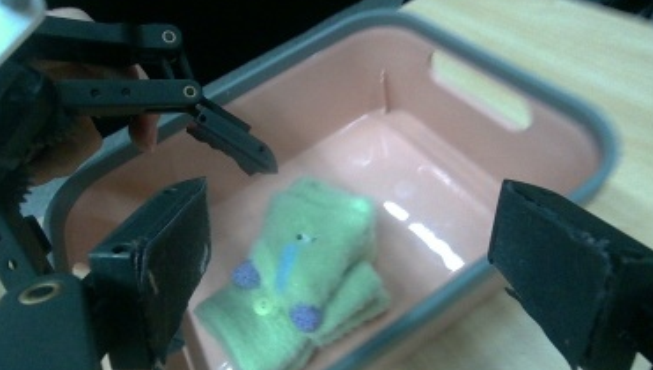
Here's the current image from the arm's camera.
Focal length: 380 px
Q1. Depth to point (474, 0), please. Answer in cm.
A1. Around 41 cm

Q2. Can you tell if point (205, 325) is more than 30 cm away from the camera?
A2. No

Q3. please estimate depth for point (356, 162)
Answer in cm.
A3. Around 31 cm

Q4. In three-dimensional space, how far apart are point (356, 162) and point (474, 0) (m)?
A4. Around 0.24 m

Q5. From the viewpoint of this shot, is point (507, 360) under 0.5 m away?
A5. Yes

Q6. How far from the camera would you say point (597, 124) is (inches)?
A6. Around 7 in

